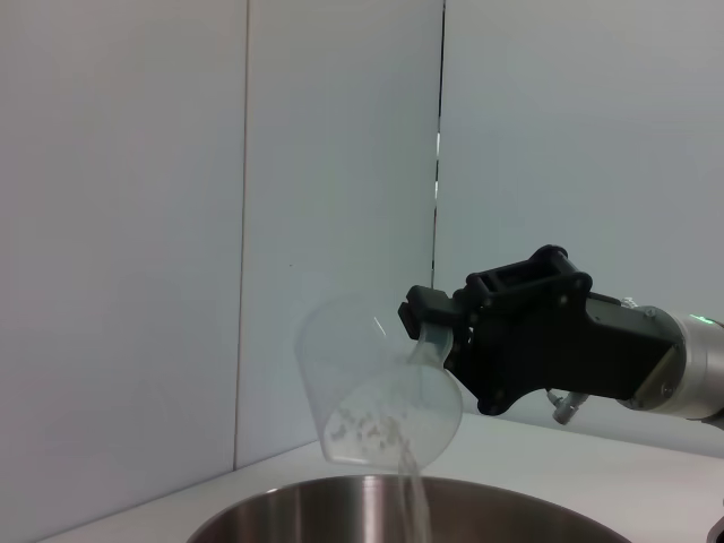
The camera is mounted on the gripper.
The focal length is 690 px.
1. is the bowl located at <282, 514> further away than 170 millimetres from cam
yes
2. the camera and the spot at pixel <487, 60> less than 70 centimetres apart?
no
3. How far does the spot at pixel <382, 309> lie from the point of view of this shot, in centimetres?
around 91.7 centimetres
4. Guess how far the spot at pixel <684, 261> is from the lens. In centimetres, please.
around 83.9 centimetres
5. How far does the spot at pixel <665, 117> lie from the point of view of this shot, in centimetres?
around 84.6 centimetres
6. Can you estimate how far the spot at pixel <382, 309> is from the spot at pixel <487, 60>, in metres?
around 0.385 metres
